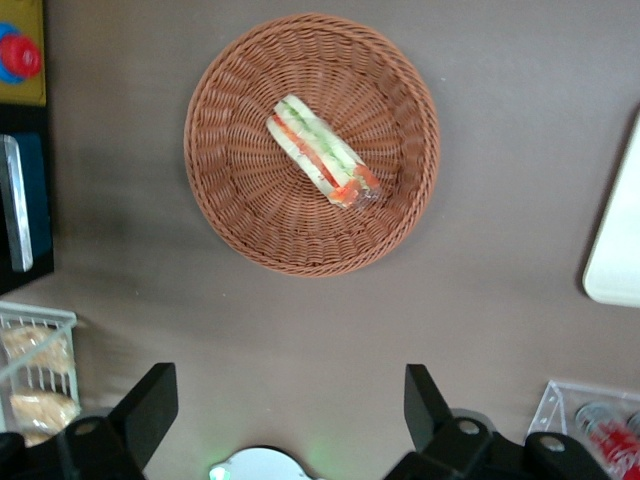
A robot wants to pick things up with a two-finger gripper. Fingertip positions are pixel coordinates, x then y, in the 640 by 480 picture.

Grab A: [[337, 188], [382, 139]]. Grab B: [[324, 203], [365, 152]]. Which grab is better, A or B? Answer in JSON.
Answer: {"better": "B", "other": "finger_hits_object"}

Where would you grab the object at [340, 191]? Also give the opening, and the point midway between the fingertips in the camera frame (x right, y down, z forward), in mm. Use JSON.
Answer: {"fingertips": [[303, 187], [353, 135]], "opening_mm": 74, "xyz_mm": [6, -86, 401]}

